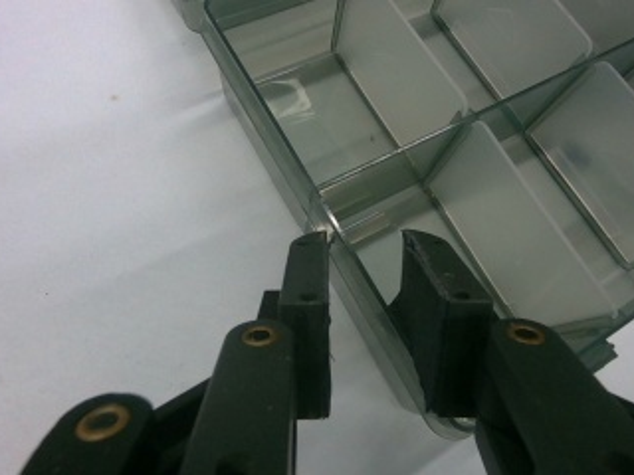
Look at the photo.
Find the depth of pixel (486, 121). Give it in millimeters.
~125 millimeters
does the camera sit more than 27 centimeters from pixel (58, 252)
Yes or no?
no
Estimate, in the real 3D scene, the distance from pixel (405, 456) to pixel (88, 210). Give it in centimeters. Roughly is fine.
~12 centimeters
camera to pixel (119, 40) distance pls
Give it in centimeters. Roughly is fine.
~16 centimeters
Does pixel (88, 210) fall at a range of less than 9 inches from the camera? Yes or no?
yes
